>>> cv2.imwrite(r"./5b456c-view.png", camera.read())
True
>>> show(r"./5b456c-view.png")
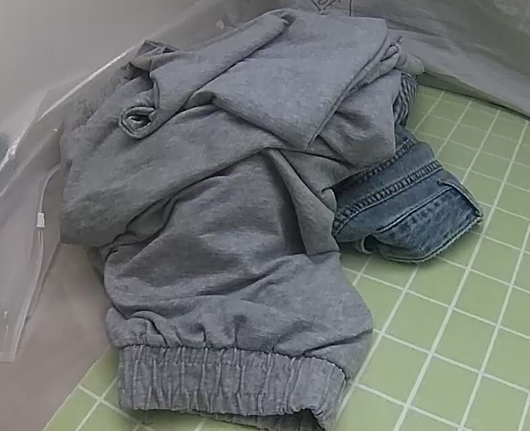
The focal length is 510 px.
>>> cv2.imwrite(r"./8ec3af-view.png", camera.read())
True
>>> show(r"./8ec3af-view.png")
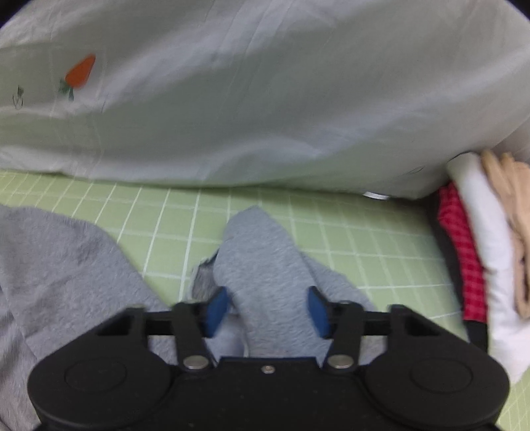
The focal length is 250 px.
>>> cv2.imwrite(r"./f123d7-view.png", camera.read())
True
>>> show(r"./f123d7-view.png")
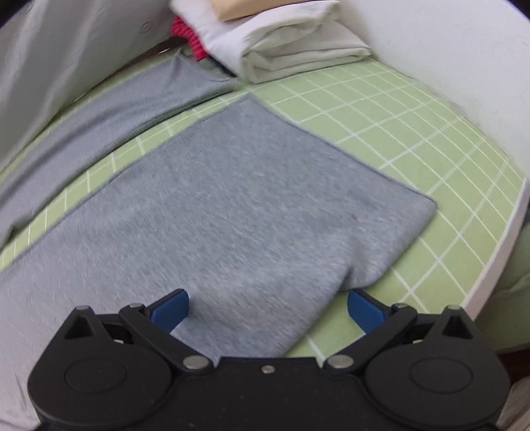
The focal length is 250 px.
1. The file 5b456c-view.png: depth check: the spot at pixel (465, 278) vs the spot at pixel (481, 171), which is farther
the spot at pixel (481, 171)
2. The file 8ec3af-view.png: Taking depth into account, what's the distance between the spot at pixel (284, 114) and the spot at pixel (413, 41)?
~15.0 cm
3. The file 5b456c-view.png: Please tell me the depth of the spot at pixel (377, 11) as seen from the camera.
~63.5 cm
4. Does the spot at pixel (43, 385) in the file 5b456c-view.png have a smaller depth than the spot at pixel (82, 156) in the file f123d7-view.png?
nope
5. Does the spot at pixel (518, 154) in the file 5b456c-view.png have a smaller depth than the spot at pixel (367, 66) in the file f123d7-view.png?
nope
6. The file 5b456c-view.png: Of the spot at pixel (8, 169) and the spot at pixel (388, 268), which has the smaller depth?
the spot at pixel (388, 268)
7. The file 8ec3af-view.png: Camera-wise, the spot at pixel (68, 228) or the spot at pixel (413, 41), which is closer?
the spot at pixel (413, 41)
